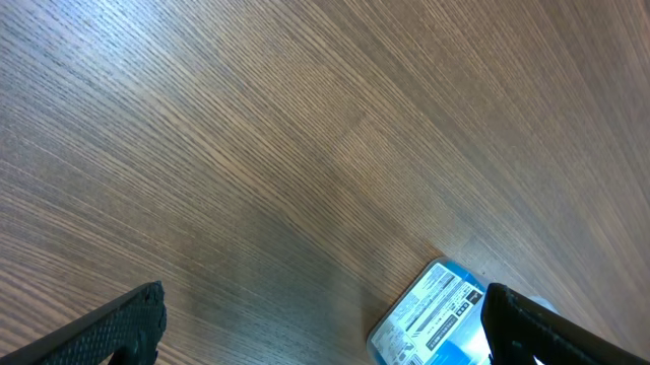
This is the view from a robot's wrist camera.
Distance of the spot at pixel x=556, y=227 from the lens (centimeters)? ~34.9cm
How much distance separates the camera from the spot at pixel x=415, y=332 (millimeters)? ~265mm
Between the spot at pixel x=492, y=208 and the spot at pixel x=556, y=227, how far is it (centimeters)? ~10.0cm
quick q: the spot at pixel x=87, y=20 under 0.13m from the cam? no
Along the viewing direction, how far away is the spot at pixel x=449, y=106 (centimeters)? ~26.9cm
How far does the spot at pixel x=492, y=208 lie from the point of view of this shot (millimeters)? ~310mm
